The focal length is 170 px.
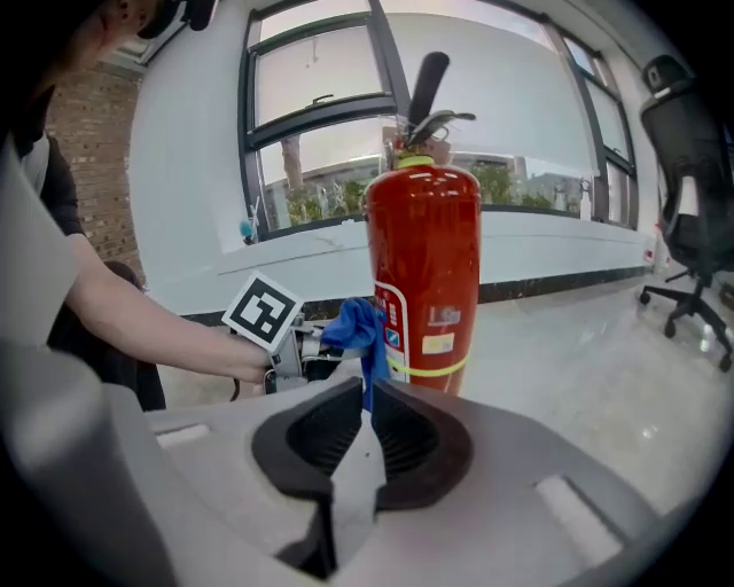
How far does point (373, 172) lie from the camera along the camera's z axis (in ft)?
2.750

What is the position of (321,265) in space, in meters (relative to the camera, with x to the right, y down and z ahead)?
(-0.188, -0.110, 0.668)

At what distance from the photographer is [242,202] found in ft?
2.585

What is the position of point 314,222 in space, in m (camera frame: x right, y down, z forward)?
(-0.302, -0.390, 0.899)

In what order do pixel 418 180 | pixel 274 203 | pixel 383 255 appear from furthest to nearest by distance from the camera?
1. pixel 274 203
2. pixel 383 255
3. pixel 418 180

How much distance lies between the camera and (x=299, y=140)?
2.555ft

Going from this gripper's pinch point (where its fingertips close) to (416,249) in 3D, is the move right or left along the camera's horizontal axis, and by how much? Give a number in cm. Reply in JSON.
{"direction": "right", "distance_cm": 4.7}

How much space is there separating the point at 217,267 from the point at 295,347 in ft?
2.907

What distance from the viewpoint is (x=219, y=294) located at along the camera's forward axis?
0.753 metres

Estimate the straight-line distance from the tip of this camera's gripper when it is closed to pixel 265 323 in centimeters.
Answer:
11.5

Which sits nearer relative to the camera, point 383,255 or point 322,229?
point 383,255

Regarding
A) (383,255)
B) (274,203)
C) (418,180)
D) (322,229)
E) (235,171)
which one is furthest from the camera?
(274,203)

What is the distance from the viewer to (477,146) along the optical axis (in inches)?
28.01

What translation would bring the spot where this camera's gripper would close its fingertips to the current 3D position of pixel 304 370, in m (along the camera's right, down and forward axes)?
(-0.077, 0.049, 0.100)

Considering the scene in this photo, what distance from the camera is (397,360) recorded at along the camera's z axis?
0.630 ft

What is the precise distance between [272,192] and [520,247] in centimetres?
136.0

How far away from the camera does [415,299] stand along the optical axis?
6.18 inches

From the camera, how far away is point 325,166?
2.758 ft

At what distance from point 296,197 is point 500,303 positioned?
1.223m

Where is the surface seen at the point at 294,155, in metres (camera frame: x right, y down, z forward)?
(-0.444, -0.819, 0.817)

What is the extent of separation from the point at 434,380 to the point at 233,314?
9.15 inches

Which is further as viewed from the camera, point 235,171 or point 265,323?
point 235,171

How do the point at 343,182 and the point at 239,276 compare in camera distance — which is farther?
the point at 343,182

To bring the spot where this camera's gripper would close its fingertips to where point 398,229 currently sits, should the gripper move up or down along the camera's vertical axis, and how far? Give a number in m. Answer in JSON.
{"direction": "up", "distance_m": 0.107}

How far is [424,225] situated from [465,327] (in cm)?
11.3

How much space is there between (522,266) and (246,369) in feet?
3.132

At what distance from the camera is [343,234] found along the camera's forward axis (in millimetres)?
619
